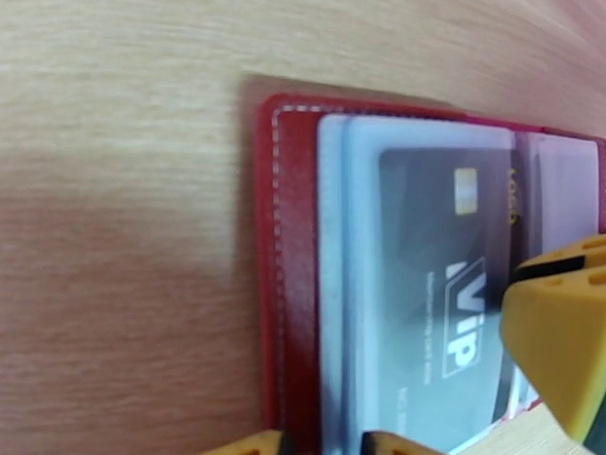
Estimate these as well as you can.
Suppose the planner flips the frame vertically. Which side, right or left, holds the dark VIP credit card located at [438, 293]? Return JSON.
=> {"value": "right"}
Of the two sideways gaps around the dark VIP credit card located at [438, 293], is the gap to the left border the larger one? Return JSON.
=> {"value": "yes"}
